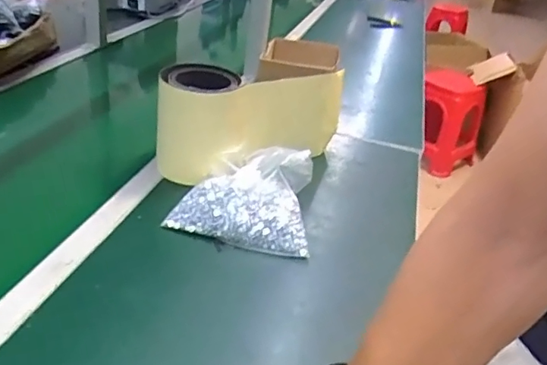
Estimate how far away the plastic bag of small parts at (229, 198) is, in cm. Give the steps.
Opposite edges: (161, 224), (304, 223)
True size ≈ 20.9 cm
Size in pixels = √((304 − 161)² + (224 − 223)²) = 143 px
Focal length ≈ 520 px
Depth = focal length × true size ÷ size in pixels = 520 × 20.9 ÷ 143 = 76.0 cm
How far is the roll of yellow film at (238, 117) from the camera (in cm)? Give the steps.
Opposite edges: (157, 122), (337, 128)
True size ≈ 30.5 cm
Size in pixels = √((337 − 157)² + (128 − 122)²) = 180 px
Depth = focal length × true size ÷ size in pixels = 520 × 30.5 ÷ 180 = 88.1 cm
